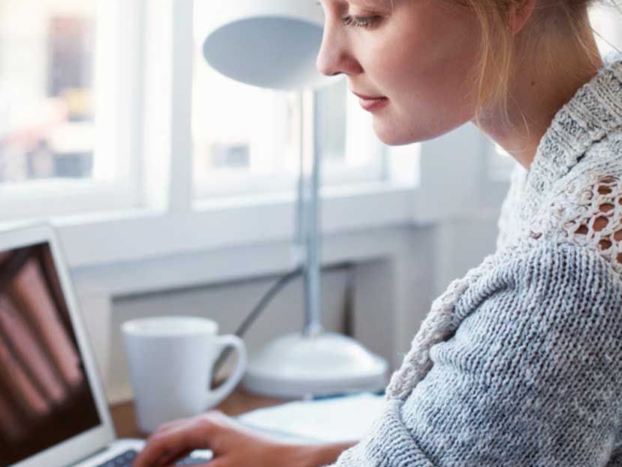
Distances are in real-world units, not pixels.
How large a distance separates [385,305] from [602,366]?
142 cm

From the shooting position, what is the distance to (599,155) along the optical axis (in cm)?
108

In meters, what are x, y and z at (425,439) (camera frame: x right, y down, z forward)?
(0.08, 0.14, 0.97)

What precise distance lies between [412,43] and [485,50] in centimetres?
6

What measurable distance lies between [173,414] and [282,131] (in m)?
0.75

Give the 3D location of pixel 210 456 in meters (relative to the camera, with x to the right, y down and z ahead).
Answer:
(-0.11, 0.25, 1.55)

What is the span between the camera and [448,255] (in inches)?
96.1

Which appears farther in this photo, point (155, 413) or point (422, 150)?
point (422, 150)

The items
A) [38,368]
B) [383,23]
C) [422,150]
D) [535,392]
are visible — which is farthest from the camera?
[422,150]

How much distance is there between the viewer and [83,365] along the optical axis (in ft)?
5.29

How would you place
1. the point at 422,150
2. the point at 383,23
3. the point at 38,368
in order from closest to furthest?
the point at 383,23
the point at 38,368
the point at 422,150

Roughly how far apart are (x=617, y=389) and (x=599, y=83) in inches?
11.1

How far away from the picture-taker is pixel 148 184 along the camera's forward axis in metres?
2.00

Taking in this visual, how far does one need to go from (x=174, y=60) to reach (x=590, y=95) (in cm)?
93

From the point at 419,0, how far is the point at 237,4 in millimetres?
479

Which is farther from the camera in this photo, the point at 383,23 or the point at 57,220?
the point at 57,220

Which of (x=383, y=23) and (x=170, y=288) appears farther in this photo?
(x=170, y=288)

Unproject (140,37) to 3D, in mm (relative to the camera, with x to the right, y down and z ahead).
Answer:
(-250, -285, 1988)

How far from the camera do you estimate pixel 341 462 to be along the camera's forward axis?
103 cm

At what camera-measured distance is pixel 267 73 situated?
5.29 feet

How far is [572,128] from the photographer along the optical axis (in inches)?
44.1

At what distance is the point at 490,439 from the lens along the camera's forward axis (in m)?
0.95

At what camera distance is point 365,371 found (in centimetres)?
192
